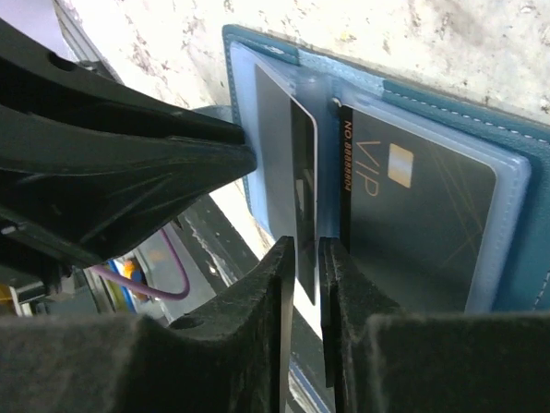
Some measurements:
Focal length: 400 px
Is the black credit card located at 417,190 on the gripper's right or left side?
Compared with the jaws, the black credit card located at 417,190 is off to the right.
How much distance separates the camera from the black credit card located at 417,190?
The distance from the camera to the black credit card located at 417,190 is 10.8 cm.
